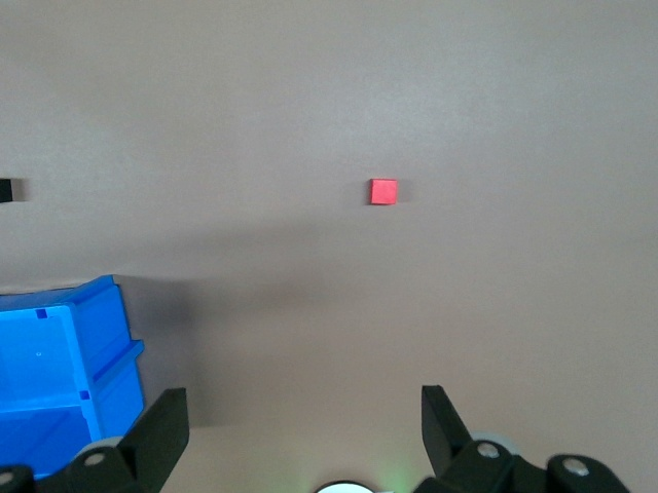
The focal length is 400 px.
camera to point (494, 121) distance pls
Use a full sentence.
The z-distance from the camera to point (494, 121) is 58.3 cm.
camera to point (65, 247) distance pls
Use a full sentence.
The z-distance from the camera to point (65, 247) is 62.6 cm.
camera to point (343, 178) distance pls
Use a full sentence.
The z-distance from the camera to point (343, 178) is 60.2 cm.
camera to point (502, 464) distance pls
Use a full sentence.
The z-distance from the camera to point (502, 464) is 9.8 cm.
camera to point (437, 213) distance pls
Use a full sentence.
The z-distance from the camera to point (437, 213) is 61.1 cm.
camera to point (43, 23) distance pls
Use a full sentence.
The z-distance from the camera to point (43, 23) is 56.0 cm.
